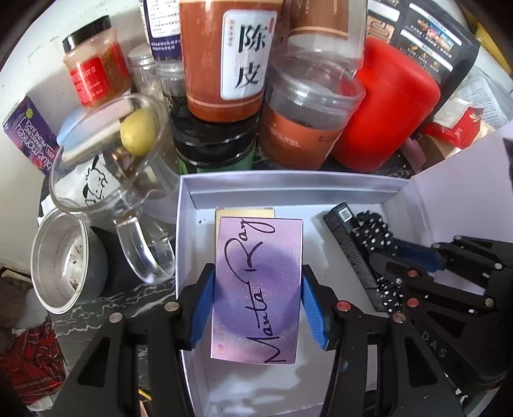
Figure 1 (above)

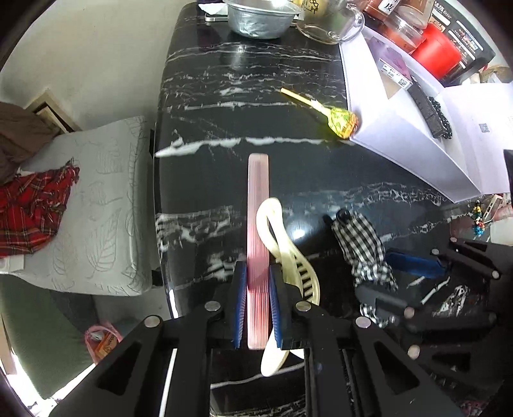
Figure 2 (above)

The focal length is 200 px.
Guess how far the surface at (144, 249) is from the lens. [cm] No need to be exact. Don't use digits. Forty-one centimetres
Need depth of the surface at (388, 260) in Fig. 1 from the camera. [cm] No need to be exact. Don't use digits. Twelve centimetres
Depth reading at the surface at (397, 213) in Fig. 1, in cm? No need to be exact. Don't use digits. Eighteen centimetres
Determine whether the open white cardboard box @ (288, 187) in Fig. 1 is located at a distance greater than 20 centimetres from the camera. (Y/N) N
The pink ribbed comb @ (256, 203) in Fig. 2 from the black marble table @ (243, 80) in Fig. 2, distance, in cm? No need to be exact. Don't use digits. Thirteen centimetres
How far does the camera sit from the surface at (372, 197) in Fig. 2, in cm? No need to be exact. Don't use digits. Sixteen centimetres
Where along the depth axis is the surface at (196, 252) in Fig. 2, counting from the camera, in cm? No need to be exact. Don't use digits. Thirteen centimetres
